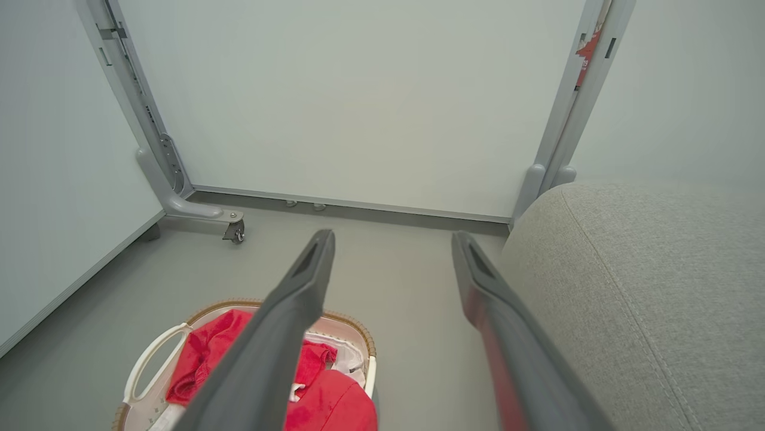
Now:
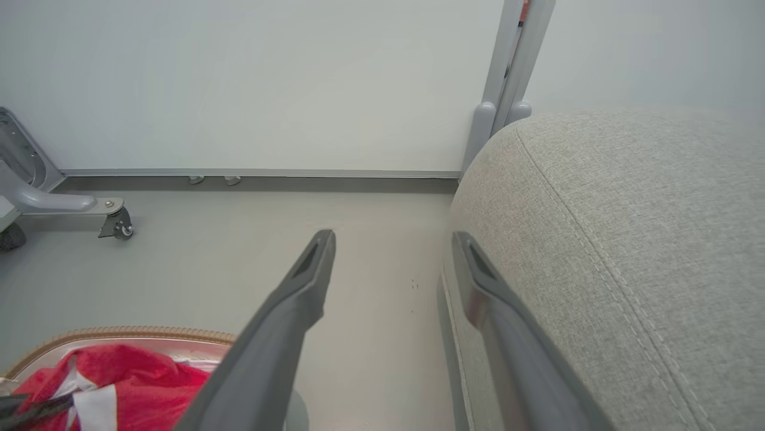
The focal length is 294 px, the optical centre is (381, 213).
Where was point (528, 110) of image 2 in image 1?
[573, 173]
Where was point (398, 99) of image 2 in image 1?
[465, 156]
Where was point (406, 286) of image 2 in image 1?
[459, 308]
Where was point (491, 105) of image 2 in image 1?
[542, 167]
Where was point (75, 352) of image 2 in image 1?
[232, 313]
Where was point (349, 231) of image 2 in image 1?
[412, 258]
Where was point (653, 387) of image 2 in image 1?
[634, 344]
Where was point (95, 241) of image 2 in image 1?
[215, 242]
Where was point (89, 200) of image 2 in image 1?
[218, 210]
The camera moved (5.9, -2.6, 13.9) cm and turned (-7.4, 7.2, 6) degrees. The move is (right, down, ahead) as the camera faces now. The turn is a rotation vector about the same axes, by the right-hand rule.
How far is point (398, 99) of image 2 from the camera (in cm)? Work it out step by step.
Same point in image 1: (465, 156)
Lens distortion: small
With the camera's turn undone = (465, 156) rotated by (7.4, -7.2, -6) degrees = (420, 111)
Shift in x = 420 − 398 = 22 px
Pixels from centre = 420 − 381 = 39 px
Depth = (focal length × move right − pixels from centre × move ahead) / shift = (294 × 5.9 − 39 × 13.9) / 22 = (1734.6 − 542.1) / 22 = 1192.5 / 22 = 54.2 cm
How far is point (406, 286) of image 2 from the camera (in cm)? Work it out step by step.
Same point in image 1: (459, 308)
Lens distortion: small
With the camera's turn undone = (459, 308) rotated by (7.4, -7.2, -6) degrees = (426, 259)
Shift in y = 259 − 286 = -27 px
Pixels from centre = 259 − 213 = 46 px
Depth = (focal length × move down − pixels from centre × move ahead) / shift = (294 × (-2.6) − 46 × 13.9) / (-27) = (-764.4 − 639.4) / (-27) = -1403.8 / (-27) = 52.0 cm
